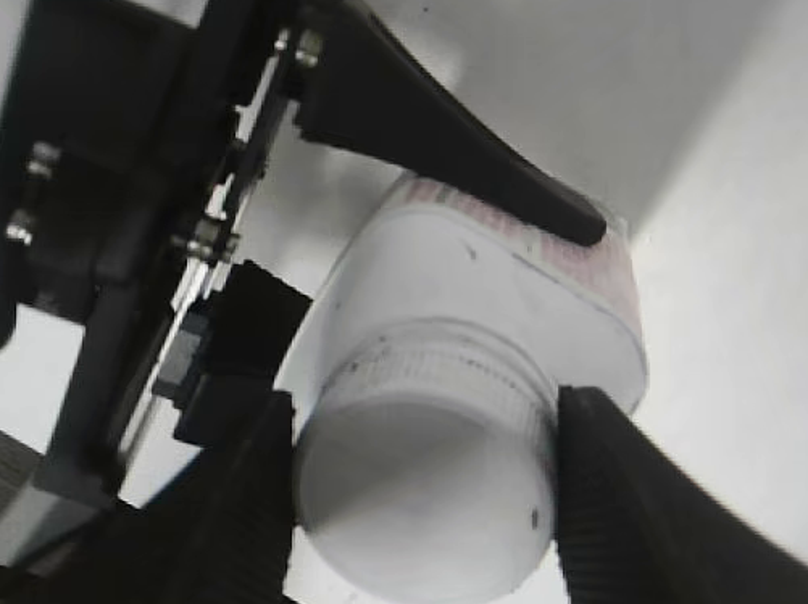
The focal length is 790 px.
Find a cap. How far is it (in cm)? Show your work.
Position in the image: (423, 490)
Edge pixels: (297, 466), (552, 466)
Apparent span = 552 − 297 = 255 px
Actual span ≈ 3.5 cm
Distance from the camera = focal length × actual span ÷ apparent span = 790 × 3.5 ÷ 255 = 10.8 cm
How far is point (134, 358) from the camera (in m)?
0.162
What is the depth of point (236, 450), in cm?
9.6
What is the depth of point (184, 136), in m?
0.131
